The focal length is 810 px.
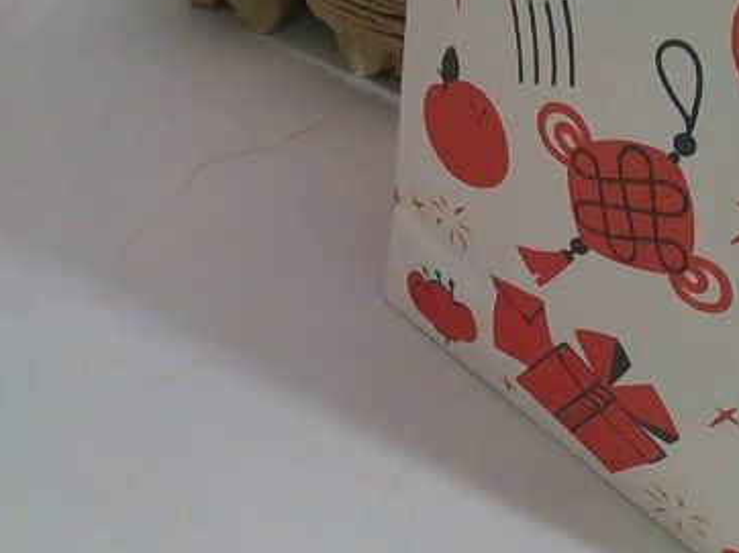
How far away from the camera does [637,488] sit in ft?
0.863

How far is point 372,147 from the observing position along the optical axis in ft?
1.291

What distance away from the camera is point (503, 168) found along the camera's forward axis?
22.9cm

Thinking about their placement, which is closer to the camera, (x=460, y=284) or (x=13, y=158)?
(x=460, y=284)

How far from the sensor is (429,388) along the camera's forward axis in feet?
0.992

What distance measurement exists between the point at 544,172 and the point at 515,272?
4.3cm

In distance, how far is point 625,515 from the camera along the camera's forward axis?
0.891ft

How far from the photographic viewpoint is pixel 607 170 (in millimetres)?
198

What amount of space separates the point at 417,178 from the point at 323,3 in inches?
6.26

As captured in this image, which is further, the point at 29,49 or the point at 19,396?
the point at 29,49

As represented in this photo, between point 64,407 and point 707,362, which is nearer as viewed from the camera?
point 707,362

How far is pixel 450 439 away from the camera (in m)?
0.288

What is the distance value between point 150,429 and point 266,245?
0.098 m

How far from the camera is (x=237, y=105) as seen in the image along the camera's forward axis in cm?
40.9

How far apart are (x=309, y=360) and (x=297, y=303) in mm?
29

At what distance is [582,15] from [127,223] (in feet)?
0.758

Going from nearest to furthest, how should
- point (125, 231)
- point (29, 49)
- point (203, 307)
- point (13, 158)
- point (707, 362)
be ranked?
point (707, 362) < point (203, 307) < point (125, 231) < point (13, 158) < point (29, 49)

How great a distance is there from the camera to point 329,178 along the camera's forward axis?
37.7cm

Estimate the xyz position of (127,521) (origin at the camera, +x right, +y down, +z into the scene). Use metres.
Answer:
(-0.080, 0.081, 0.261)

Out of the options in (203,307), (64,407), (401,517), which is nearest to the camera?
(401,517)

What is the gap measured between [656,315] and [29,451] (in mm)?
210

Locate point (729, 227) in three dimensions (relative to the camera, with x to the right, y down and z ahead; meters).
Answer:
(0.081, -0.011, 0.179)

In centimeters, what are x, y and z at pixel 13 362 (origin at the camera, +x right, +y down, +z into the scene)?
(-13.3, 3.2, 30.0)
